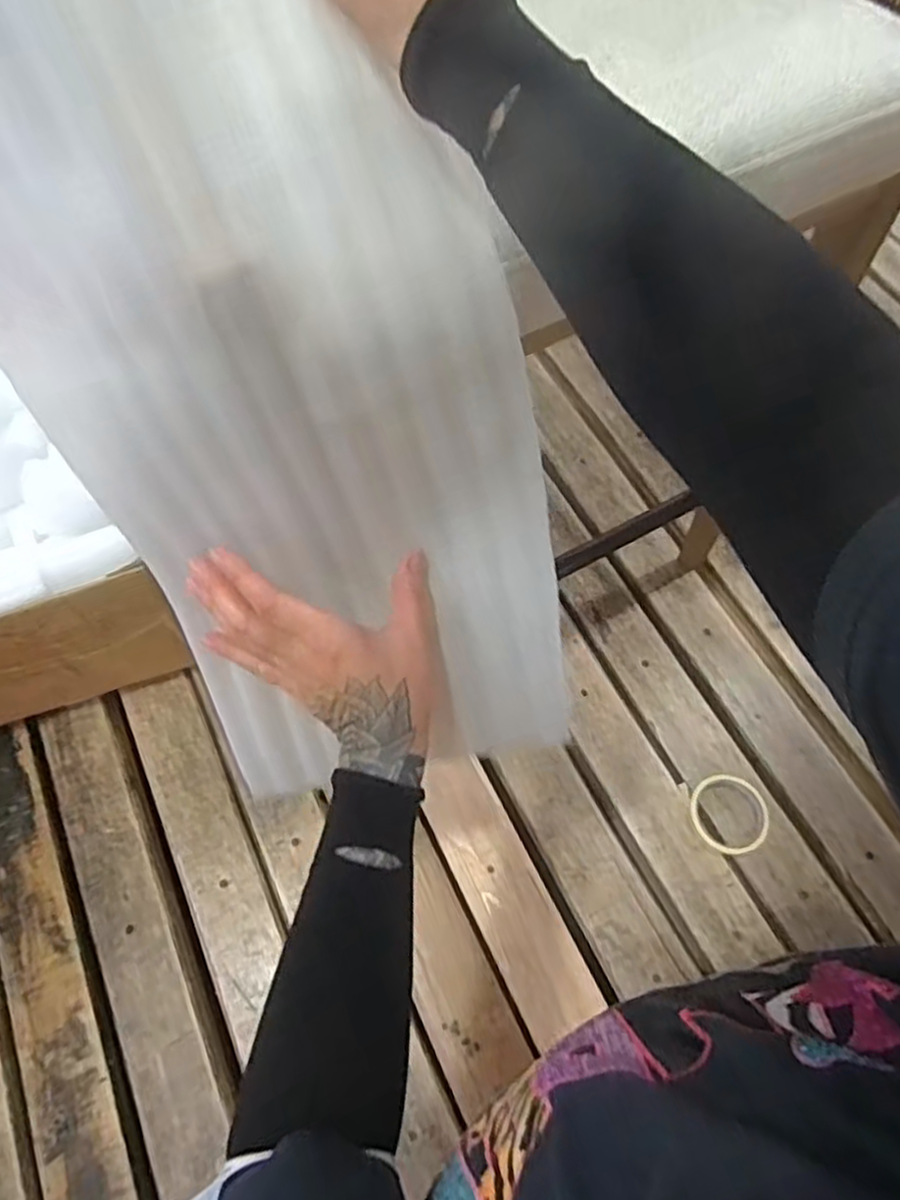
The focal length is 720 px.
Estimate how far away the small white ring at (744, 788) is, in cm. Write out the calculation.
Edges: (729, 774), (729, 857)
Physical size ~ 10.0 cm
Apparent size = 857 - 774 = 83 px
Depth = focal length * physical size / apparent size = 720 * 10.0 / 83 = 86.7 cm
